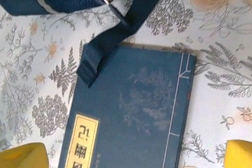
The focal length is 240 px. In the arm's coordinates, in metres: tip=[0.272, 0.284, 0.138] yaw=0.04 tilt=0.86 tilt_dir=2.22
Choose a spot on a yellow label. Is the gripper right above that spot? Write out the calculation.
Yellow label: at (79, 162)
Where the gripper would land: (220, 132)
Offset right in the picture ≈ -0.143 m
Offset up in the picture ≈ -0.031 m
Picture right, in the arm's axes = (cos(yaw), sin(yaw)) = (cos(0.04), sin(0.04)) = (0.999, 0.040)
Picture up, in the arm's axes = (-sin(yaw), cos(yaw)) = (-0.040, 0.999)
Move = offset right × picture right + offset up × picture up = -0.143 × (0.999, 0.040) + (-0.031) × (-0.040, 0.999) = (-0.142, -0.037) m
Target = tip + move = (0.272, 0.284) + (-0.142, -0.037) = (0.130, 0.247) m
Length of the move = √((-0.142)² + (-0.037)²) = 0.147 m
Lined up (within 0.02 m)? 0.147 ≥ 0.02, so no
